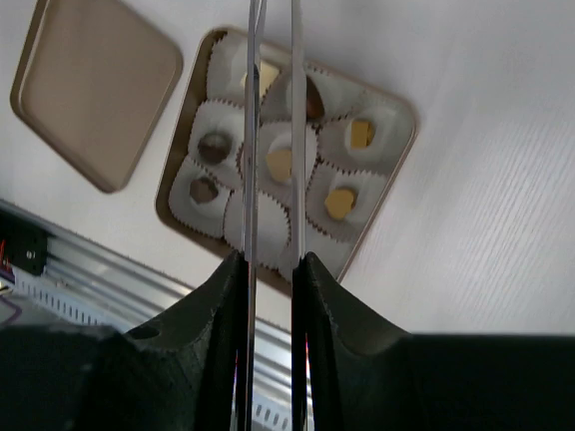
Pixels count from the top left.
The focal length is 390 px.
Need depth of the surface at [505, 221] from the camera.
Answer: About 0.32 metres.
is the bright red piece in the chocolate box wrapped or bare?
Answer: There's no bright red piece in the box; the pieces I can see are yellowish or dark brown.
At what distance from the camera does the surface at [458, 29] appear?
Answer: About 0.29 metres.
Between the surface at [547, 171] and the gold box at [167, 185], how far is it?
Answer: About 0.32 metres.
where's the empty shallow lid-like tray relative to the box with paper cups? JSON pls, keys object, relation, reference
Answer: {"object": "empty shallow lid-like tray", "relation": "next to, on the left", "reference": "box with paper cups"}
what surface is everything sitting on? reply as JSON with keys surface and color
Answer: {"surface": "flat tabletop", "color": "white/light grey"}
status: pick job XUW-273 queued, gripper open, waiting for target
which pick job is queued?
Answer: Pick job XUW-273
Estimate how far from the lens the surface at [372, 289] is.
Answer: About 0.37 metres.
